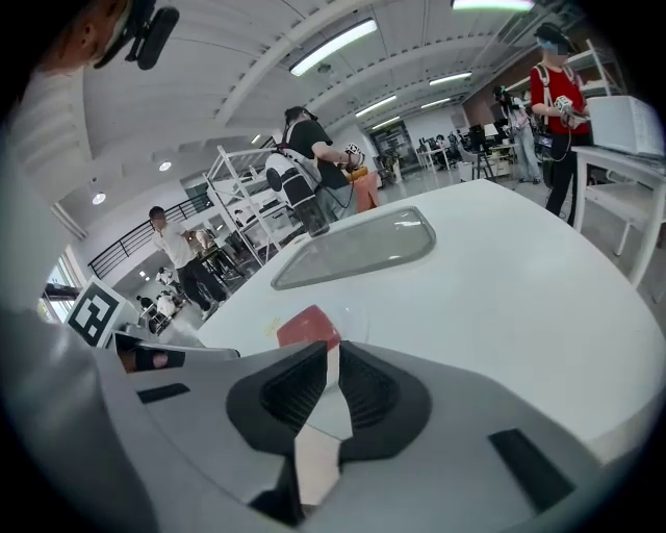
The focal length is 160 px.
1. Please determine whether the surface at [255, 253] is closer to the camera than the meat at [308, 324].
Nope.
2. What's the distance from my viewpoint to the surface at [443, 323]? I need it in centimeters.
Approx. 12.3 centimeters.
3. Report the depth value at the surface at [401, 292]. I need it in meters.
Approx. 0.180 meters.
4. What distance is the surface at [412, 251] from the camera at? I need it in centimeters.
Approx. 22.7 centimeters.
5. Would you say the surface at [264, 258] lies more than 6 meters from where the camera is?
Nope.
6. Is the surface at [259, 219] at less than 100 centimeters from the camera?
Nope.
